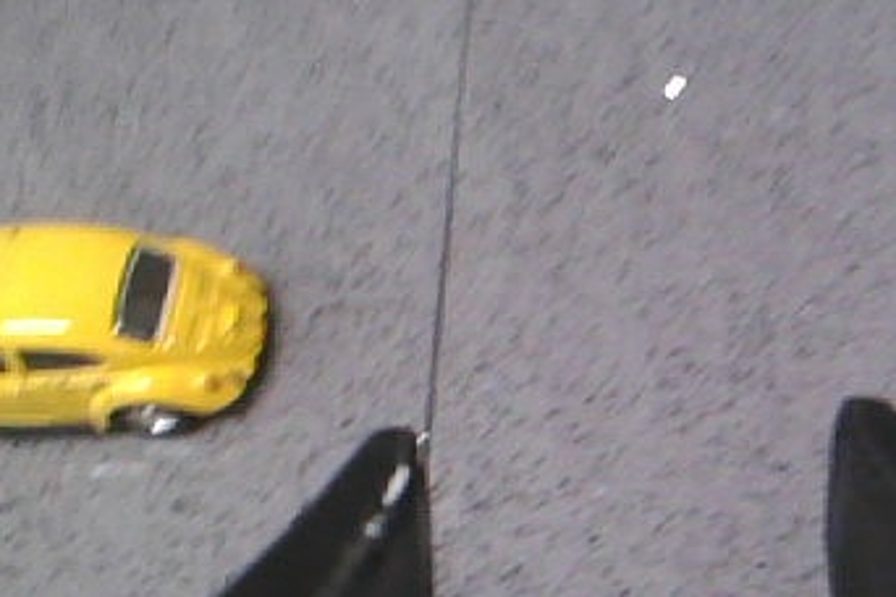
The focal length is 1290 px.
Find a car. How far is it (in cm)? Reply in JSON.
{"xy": [32, 325], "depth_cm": 29.6}
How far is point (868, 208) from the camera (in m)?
0.35
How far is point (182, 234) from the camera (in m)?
0.36
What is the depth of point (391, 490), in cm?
9.8
